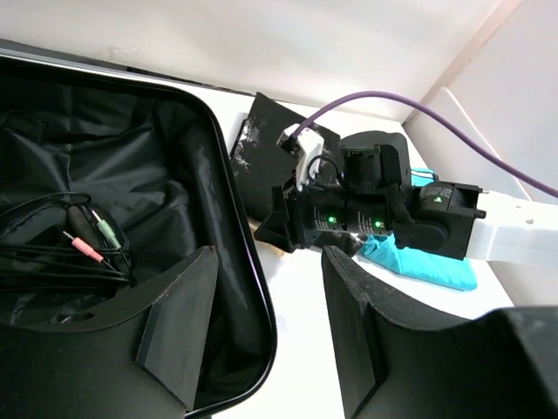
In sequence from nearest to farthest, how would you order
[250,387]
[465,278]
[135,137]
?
1. [250,387]
2. [135,137]
3. [465,278]

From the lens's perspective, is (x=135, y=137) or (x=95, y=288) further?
(x=135, y=137)

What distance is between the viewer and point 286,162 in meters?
0.621

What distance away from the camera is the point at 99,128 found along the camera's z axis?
1.551 feet

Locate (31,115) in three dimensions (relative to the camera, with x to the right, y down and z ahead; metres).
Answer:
(-0.314, -0.124, 0.424)

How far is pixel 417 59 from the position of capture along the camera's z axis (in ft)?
2.762

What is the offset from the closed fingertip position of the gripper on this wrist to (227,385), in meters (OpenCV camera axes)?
(-0.050, 0.158, 0.198)

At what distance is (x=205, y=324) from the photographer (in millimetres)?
127

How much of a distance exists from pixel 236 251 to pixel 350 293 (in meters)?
0.321

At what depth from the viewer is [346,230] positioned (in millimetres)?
418

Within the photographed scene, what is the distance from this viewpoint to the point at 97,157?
1.537 feet

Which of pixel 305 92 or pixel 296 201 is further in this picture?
pixel 305 92

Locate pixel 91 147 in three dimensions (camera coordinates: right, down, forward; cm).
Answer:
(-26.4, -9.4, 47.0)

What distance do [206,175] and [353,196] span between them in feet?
0.634

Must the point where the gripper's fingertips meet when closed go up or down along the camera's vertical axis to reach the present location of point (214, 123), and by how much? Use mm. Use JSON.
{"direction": "up", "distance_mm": 142}

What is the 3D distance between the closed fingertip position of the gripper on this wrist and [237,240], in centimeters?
26.4

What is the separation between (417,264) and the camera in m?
0.649

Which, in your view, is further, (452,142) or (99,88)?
(452,142)

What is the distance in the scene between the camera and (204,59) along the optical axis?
2.189ft

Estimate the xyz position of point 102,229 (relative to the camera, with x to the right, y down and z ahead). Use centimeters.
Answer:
(-19.4, 1.6, 36.7)

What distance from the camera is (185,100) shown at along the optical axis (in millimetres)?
480

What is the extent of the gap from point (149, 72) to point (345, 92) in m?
0.464

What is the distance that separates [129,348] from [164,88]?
0.463m

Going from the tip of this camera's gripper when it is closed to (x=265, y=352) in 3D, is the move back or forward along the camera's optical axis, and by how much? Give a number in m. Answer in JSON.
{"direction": "forward", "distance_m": 0.198}

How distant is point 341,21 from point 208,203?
19.89 inches

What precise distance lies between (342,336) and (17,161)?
46.0 centimetres

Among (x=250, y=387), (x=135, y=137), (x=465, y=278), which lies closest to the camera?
(x=250, y=387)
